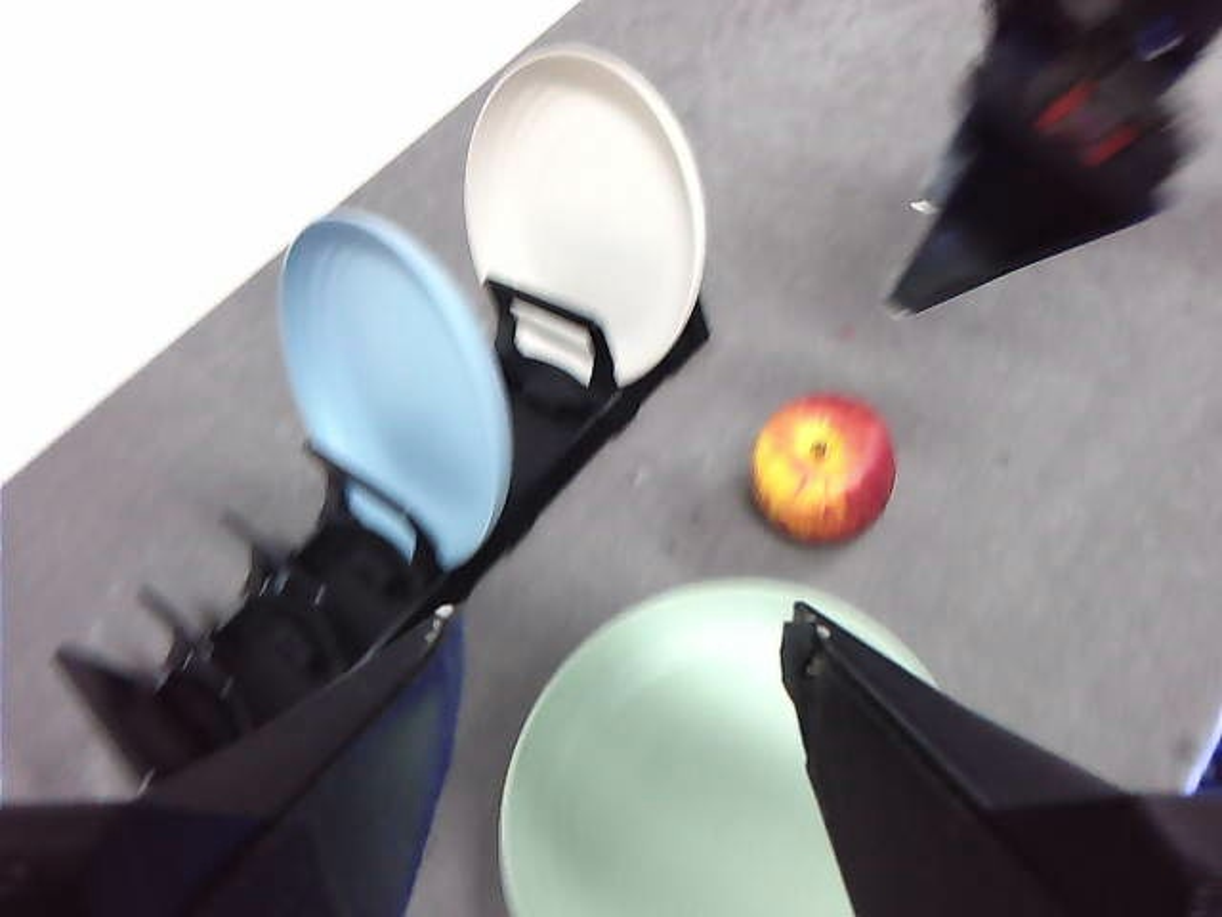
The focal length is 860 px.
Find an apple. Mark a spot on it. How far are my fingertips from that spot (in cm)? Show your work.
Where the fingertips would meet: pixel (624, 635), depth ≈ 13.3 cm
Apple: pixel (821, 469), depth ≈ 42.1 cm
Forward = object depth - fingertip depth = 42.1 - 13.3 = 28.8 cm
Right of the fingertips ≈ 9.6 cm
Down from the fingertips ≈ -2.3 cm
Distance = √(forward² + right² + down²) = √(28.8² + 9.6² + (-2.3)²) = 30.4 cm
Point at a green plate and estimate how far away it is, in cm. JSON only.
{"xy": [669, 767], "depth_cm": 41.0}
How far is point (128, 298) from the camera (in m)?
0.74
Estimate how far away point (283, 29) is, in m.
0.76
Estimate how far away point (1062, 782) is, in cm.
8.1
